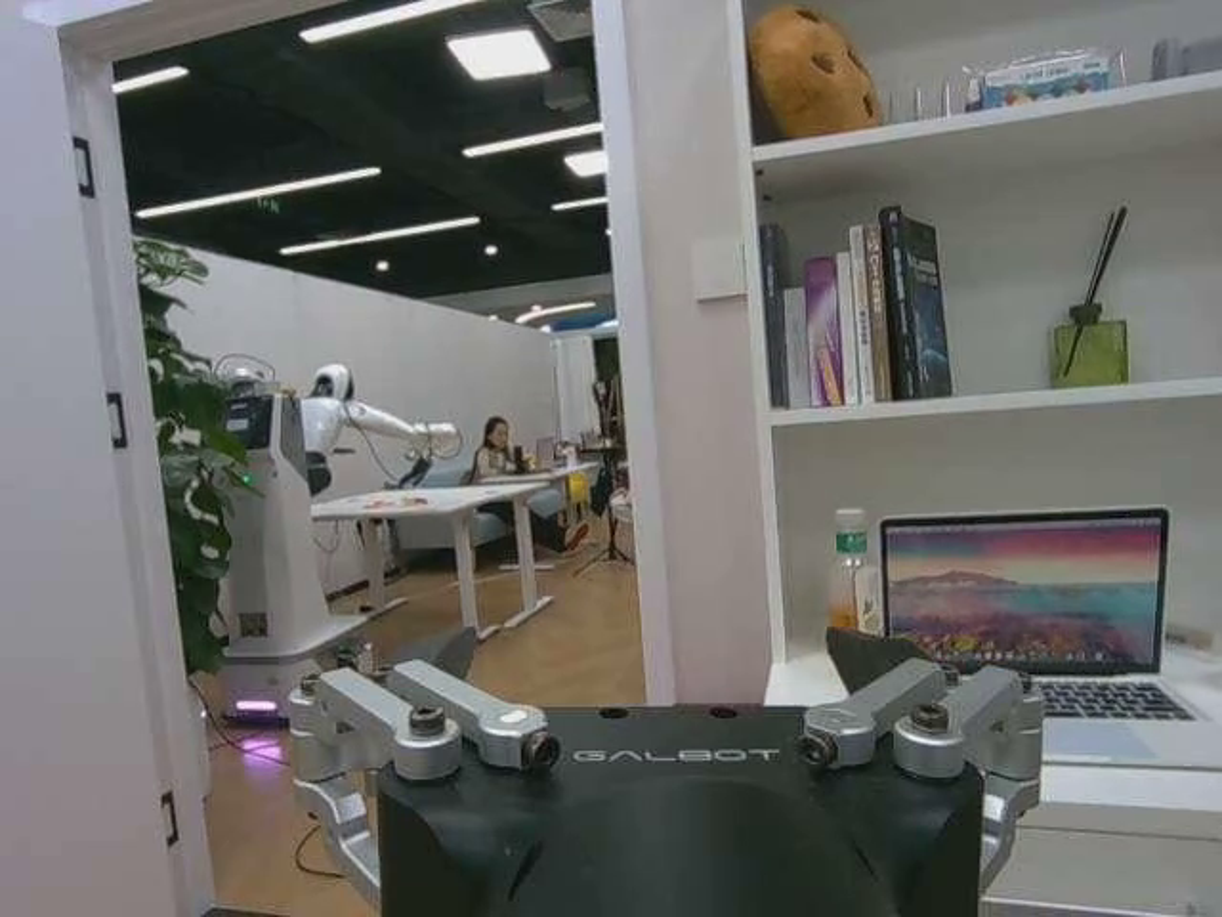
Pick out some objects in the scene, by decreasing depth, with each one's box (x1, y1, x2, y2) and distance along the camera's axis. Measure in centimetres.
1. white table: [481, 462, 600, 571], 515.7 cm
2. white table: [311, 481, 552, 640], 356.4 cm
3. green leafy plant: [136, 241, 248, 674], 226.6 cm
4. green reed diffuser: [1052, 206, 1128, 388], 107.2 cm
5. white book: [785, 288, 811, 409], 106.2 cm
6. black book: [760, 224, 789, 409], 103.4 cm
7. purple book: [804, 256, 844, 407], 102.6 cm
8. white book: [836, 252, 861, 405], 101.7 cm
9. black book: [880, 206, 953, 399], 101.3 cm
10. white book: [850, 225, 876, 405], 100.8 cm
11. clear plastic bottle: [829, 508, 874, 629], 100.4 cm
12. brown round decoration: [748, 6, 880, 138], 94.7 cm
13. blue and white package: [968, 50, 1125, 111], 92.1 cm
14. silver laptop: [880, 508, 1222, 770], 85.4 cm
15. white table: [766, 648, 1222, 917], 62.8 cm

